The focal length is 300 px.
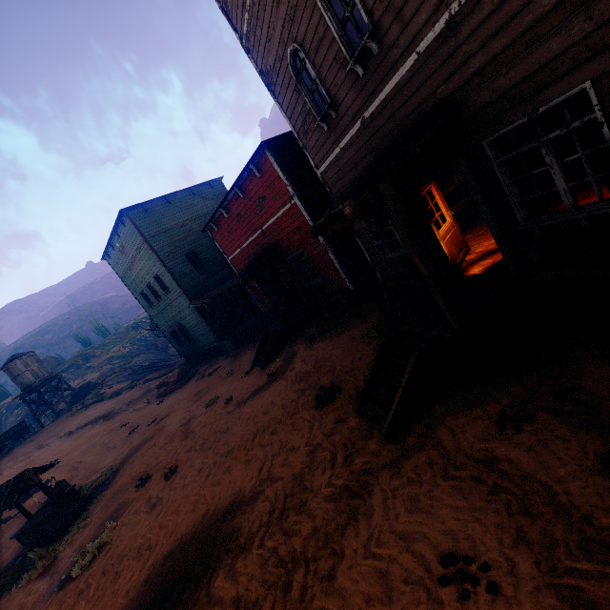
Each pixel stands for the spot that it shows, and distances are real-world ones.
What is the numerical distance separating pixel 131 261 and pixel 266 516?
71.2 ft

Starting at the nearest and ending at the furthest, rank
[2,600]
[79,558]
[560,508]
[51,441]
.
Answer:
[560,508], [79,558], [2,600], [51,441]

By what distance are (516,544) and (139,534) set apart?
311 inches

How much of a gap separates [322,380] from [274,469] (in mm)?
2747

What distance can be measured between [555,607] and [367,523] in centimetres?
207

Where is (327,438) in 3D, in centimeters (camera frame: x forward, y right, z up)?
(626, 46, -275)

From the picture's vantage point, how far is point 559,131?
3.77 meters

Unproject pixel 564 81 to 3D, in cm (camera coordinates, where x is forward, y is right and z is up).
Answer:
(350, 298, 256)

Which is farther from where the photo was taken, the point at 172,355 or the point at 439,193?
the point at 172,355

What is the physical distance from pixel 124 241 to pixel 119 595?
798 inches

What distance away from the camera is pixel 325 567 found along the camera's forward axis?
3.94m

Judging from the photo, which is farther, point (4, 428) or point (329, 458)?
point (4, 428)

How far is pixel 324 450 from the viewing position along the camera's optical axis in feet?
19.7

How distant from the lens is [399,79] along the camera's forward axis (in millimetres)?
5223

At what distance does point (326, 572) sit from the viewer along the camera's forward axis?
3.88m

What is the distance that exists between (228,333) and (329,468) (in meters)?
14.7

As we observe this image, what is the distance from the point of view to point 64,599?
6.59m

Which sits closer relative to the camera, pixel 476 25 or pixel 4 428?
pixel 476 25

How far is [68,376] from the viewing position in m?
39.8

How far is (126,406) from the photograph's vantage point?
22359 millimetres

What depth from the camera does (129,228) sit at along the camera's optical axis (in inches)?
771

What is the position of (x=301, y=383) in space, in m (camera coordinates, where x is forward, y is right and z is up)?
(9.25, -0.10, -2.38)

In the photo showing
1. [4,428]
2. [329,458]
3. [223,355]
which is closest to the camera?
[329,458]
